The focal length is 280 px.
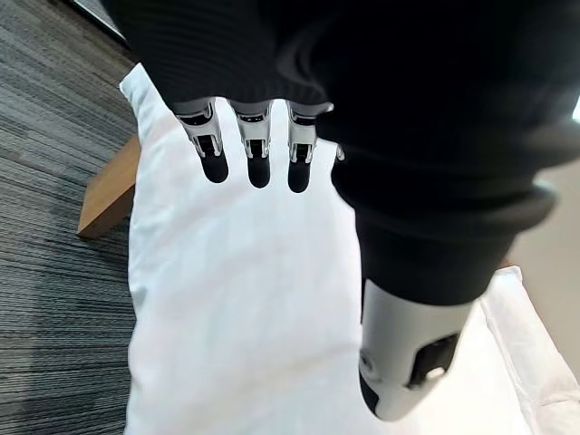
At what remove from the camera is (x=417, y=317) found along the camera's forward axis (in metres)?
0.067

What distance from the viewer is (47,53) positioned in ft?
2.639

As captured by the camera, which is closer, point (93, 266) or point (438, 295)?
point (438, 295)

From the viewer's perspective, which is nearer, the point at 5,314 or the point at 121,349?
the point at 5,314

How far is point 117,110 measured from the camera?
3.079 feet

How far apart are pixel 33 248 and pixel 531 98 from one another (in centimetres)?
85.9

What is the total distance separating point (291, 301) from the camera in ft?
0.839

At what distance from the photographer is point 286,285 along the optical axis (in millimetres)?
262

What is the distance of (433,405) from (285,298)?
0.146 metres

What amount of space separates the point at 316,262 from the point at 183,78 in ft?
0.672

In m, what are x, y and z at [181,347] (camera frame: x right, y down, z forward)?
(-0.111, 0.110, 0.275)

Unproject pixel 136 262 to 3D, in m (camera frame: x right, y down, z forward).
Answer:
(-0.196, 0.035, 0.349)

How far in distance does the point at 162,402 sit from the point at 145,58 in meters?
0.291

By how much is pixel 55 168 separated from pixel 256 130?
83.7 cm

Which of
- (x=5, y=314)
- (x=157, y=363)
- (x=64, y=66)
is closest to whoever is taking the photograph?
(x=157, y=363)

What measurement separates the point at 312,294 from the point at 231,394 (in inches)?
4.27

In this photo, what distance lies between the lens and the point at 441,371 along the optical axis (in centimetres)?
7.6

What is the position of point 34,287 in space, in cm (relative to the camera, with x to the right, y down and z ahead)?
(-56.4, 11.7, 61.2)

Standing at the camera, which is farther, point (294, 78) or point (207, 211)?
point (207, 211)

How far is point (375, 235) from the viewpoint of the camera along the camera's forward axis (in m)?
0.064

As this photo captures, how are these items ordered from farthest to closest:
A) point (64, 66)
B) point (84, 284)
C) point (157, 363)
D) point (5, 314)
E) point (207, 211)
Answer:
point (64, 66) > point (84, 284) > point (5, 314) > point (207, 211) > point (157, 363)

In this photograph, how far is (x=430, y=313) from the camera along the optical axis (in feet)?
0.215

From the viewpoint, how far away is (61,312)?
635 millimetres
